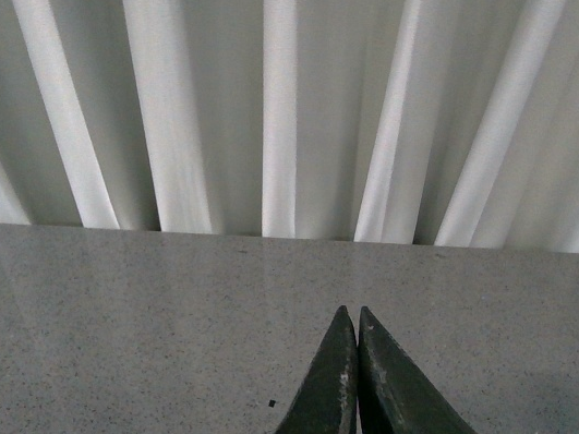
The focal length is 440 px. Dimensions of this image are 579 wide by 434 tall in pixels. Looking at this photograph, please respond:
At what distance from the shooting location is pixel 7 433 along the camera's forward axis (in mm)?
373

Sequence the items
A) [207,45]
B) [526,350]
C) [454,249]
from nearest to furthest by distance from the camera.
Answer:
[526,350] < [207,45] < [454,249]

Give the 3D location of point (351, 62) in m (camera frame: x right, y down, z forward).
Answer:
(0.075, -0.185, 0.525)

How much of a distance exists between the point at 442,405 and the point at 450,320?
0.467 m

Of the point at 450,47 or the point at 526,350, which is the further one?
the point at 450,47

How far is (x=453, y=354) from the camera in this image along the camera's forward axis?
0.448m

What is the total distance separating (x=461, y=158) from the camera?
0.577 m

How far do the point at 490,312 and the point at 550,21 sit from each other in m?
0.322

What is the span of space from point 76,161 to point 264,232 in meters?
0.274

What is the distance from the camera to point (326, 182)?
60.1cm

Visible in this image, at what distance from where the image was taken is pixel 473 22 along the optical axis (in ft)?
1.614

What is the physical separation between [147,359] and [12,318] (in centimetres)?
18.1

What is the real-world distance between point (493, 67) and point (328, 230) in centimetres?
30.4

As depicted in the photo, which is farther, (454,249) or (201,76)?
(454,249)

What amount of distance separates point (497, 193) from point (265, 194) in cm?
31.7

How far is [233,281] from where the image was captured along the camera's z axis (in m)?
0.556

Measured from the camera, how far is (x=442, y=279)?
56.2cm

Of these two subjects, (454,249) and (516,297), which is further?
(454,249)

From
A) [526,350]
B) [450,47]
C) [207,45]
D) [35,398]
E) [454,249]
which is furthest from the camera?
[454,249]

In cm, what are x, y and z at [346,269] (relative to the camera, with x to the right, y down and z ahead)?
(7.6, 7.1, 58.0)

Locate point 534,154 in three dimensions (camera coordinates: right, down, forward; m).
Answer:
(0.315, -0.081, 0.547)

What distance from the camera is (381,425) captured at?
72mm

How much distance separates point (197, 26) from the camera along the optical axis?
501mm
